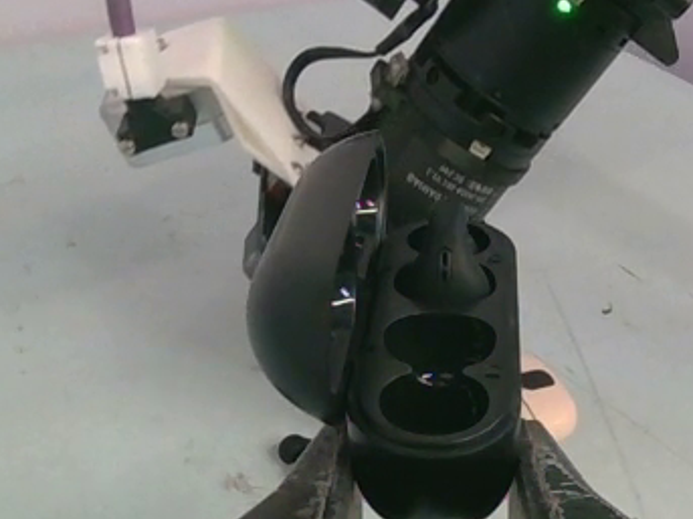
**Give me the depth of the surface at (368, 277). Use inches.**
5 inches

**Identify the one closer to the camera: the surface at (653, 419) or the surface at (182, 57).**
the surface at (182, 57)

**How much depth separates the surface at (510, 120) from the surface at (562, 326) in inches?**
7 inches

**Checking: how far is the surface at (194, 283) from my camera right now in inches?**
18 inches

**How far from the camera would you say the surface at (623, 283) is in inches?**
20 inches

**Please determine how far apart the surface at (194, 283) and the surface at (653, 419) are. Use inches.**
10 inches

